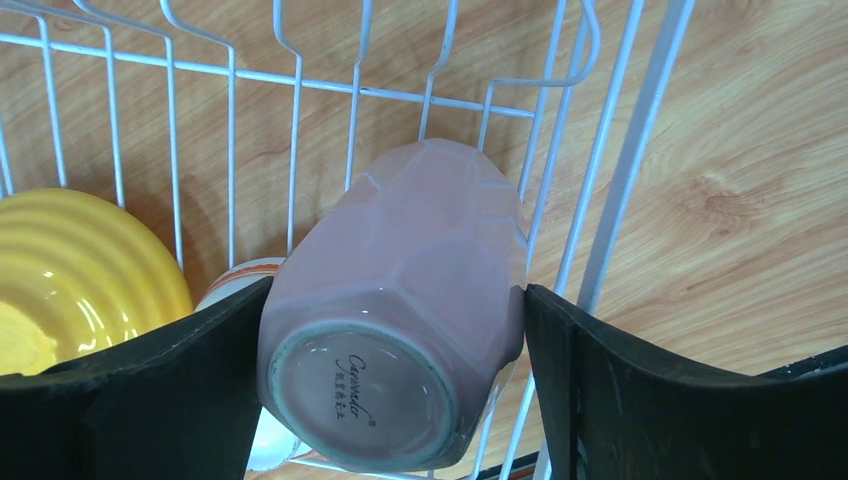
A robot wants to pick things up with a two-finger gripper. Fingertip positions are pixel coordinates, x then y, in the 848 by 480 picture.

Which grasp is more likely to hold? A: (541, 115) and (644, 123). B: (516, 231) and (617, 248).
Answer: B

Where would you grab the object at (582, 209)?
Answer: [[550, 205], [602, 211]]

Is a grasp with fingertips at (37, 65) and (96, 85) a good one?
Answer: Yes

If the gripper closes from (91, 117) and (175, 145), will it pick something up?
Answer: No

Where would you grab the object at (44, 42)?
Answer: [[45, 94], [108, 113]]

